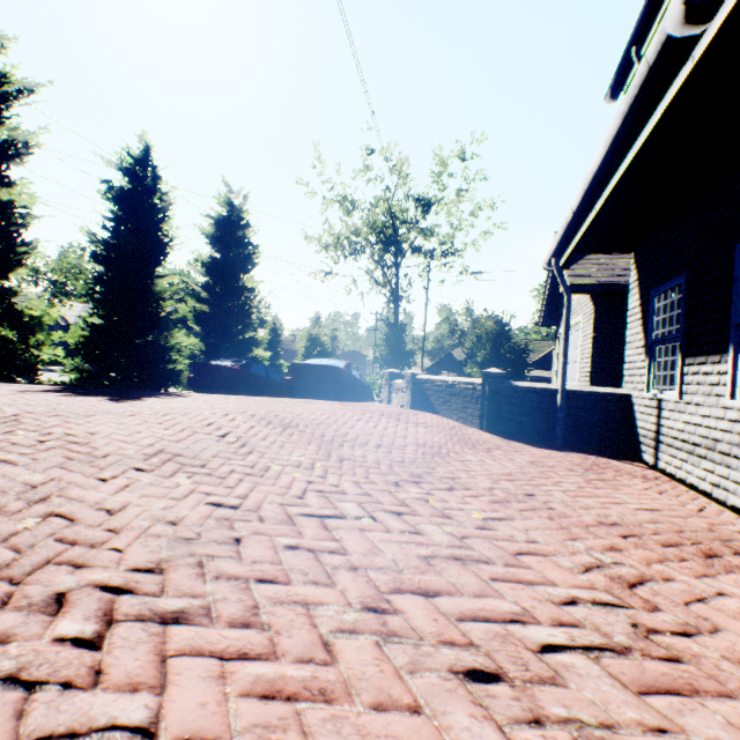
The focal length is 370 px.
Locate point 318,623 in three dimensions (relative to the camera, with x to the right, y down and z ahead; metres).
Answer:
(-0.22, 1.08, 1.57)

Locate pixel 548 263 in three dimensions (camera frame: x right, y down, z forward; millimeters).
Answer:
(3251, -1947, 6734)

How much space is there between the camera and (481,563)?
2182mm

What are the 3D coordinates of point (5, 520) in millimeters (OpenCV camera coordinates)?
(-2136, 883, 2166)

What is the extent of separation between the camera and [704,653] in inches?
62.6

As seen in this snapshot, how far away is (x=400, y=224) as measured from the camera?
3353 cm

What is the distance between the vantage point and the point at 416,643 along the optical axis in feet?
4.95

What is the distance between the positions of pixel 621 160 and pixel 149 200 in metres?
16.7

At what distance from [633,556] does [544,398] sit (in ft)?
14.6

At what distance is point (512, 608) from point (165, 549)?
1.84m

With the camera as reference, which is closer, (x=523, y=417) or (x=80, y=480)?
(x=80, y=480)

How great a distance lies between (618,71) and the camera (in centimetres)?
669

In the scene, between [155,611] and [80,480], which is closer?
[155,611]

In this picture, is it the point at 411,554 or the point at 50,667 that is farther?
the point at 411,554

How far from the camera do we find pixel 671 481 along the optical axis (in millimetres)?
4621

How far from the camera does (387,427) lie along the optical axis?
6.14 meters

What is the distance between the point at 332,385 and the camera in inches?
411

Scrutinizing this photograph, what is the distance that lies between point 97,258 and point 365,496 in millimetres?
16062

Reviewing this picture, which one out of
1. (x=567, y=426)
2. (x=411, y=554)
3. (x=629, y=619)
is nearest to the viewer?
(x=629, y=619)

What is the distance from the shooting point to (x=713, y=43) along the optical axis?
231 cm

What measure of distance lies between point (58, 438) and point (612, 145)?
6084mm

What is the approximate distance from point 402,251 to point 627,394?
3301cm

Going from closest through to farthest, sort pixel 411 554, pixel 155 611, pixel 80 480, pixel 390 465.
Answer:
1. pixel 155 611
2. pixel 411 554
3. pixel 80 480
4. pixel 390 465
